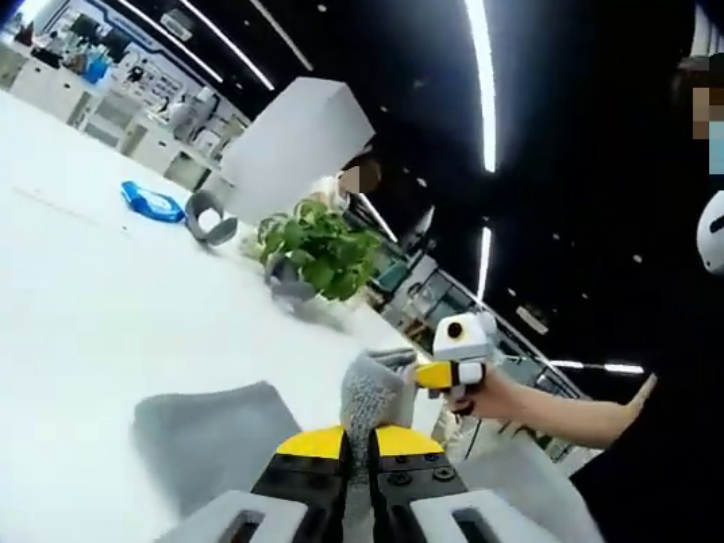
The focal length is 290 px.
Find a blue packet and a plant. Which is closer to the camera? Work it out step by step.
Blue packet: pixel (156, 205), depth ≈ 48.6 cm
Plant: pixel (330, 253), depth ≈ 76.4 cm
Compare the depths: 48.6 < 76.4
Answer: blue packet
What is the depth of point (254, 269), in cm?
77.3
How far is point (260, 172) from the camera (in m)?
2.91
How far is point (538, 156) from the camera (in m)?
2.21
